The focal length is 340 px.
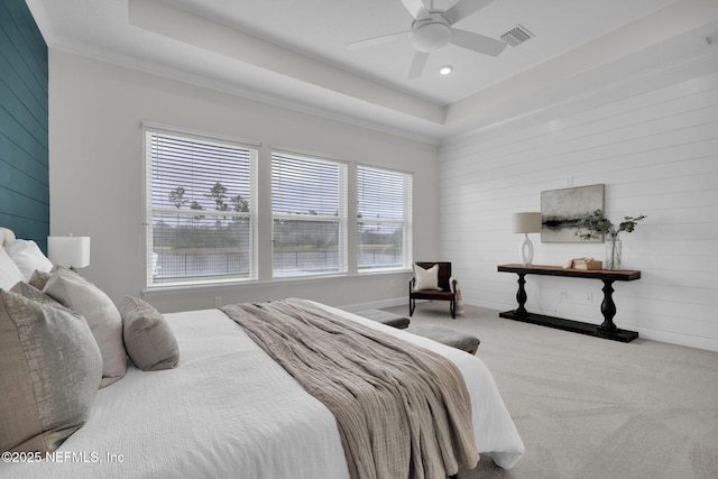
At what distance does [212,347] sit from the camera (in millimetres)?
1719

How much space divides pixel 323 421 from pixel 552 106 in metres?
5.03

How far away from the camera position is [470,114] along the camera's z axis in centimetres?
493

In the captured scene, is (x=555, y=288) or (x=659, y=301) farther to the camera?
(x=555, y=288)

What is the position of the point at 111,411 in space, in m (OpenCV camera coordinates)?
(-0.79, 0.55, 1.07)

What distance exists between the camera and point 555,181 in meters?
4.60

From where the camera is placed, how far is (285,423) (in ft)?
3.38

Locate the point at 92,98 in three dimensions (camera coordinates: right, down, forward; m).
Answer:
(-2.58, -1.37, 3.25)

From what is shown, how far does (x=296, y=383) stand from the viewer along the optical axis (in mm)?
1296

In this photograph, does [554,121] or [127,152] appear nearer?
[127,152]

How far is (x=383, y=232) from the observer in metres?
5.49

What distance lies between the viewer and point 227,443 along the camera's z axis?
3.09 feet

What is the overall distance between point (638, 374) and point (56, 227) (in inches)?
208

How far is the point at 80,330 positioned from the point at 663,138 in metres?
5.17

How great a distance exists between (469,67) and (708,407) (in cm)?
385

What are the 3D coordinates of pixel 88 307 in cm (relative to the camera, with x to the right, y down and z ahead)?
(-105, 27, 130)

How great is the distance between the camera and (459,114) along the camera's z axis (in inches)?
201

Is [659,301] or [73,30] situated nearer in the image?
[73,30]

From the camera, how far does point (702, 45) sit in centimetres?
323

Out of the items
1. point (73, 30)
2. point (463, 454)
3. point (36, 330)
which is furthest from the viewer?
point (73, 30)

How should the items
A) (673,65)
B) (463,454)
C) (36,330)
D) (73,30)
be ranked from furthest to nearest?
(673,65) > (73,30) > (463,454) > (36,330)

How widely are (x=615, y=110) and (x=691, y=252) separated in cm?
182

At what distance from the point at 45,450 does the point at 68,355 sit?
0.76 ft
